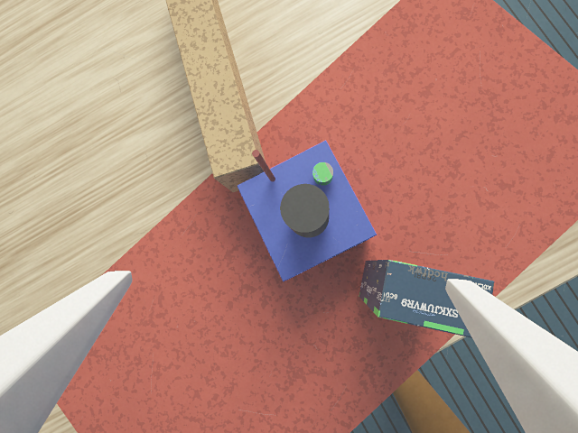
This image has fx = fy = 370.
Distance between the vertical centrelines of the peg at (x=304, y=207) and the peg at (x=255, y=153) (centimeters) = 4
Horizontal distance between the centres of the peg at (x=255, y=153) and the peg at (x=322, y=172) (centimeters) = 4
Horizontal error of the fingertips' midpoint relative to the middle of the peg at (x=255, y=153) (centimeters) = 8
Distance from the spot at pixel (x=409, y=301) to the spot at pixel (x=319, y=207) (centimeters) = 8
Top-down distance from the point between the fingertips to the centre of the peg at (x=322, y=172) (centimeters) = 7
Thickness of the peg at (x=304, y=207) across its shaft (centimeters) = 3
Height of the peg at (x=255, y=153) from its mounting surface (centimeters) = 7
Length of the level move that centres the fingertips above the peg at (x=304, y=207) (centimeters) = 4
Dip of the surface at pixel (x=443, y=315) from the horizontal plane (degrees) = 0
